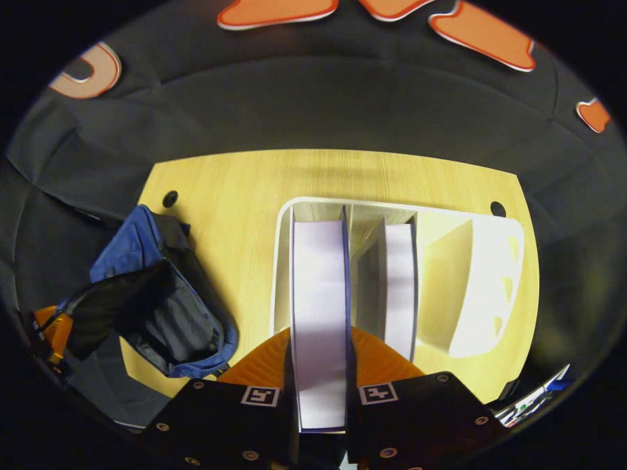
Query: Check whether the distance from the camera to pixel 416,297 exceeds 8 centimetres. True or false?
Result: True.
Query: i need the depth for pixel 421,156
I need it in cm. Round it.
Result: Depth: 46 centimetres.
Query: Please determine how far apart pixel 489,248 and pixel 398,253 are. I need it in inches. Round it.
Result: Straight line: 7 inches.
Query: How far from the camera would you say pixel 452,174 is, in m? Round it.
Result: Roughly 0.46 metres from the viewpoint.
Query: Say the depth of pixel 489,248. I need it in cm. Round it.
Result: That's 23 centimetres.
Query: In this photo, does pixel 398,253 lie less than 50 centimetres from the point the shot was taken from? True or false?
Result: True.
